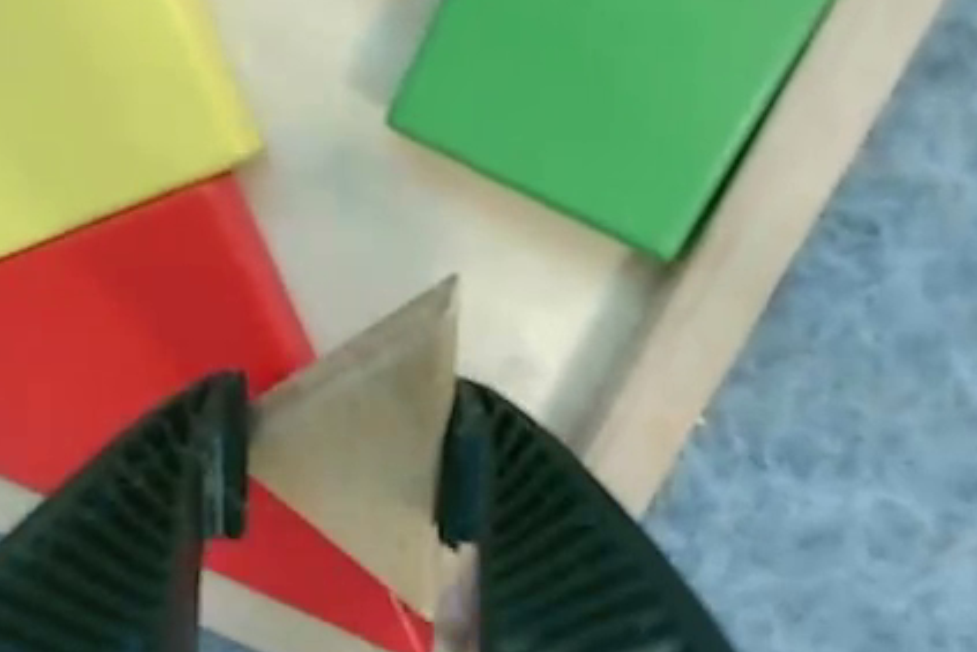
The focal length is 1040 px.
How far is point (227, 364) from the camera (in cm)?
12.7
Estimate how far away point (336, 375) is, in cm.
11.4
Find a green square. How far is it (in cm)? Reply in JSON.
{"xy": [620, 31], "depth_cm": 10.8}
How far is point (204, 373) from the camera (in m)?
0.13
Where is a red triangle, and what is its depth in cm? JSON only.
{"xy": [19, 364], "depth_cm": 13.1}
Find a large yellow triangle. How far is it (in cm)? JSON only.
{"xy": [28, 82], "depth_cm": 12.0}
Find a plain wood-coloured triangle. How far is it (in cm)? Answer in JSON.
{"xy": [347, 445], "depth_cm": 11.6}
